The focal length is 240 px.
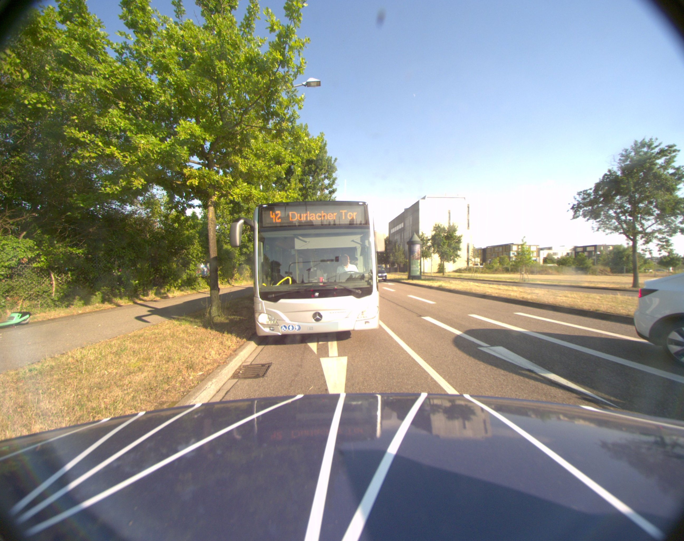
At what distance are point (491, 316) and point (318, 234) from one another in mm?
6640

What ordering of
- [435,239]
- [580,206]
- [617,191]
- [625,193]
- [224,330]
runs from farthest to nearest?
[435,239] → [580,206] → [625,193] → [617,191] → [224,330]

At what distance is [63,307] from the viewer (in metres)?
7.36

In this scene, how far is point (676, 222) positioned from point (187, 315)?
31.3 metres

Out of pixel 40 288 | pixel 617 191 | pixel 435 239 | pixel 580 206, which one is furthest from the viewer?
pixel 435 239

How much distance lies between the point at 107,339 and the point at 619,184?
95.2ft

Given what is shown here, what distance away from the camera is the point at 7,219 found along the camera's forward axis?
6496 mm

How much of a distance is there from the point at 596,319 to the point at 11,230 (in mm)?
16171

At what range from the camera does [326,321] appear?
445 centimetres

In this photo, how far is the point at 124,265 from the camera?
972cm

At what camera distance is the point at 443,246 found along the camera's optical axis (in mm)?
45426

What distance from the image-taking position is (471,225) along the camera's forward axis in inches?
3073

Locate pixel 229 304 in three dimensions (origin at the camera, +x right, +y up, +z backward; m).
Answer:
(-5.10, -1.38, -10.77)

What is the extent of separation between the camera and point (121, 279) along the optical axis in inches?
376

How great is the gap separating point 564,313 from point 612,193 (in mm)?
18113

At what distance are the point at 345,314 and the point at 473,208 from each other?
87302 mm

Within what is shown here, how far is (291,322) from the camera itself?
451cm

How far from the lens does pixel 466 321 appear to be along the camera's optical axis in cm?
726

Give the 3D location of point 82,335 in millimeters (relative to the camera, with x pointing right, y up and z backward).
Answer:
(-6083, -1456, -5612)

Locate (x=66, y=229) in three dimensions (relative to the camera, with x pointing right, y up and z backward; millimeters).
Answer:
(-9915, 1560, -8615)

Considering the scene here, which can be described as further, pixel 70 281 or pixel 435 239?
pixel 435 239

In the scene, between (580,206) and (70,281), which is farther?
(580,206)

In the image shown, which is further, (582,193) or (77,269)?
(582,193)
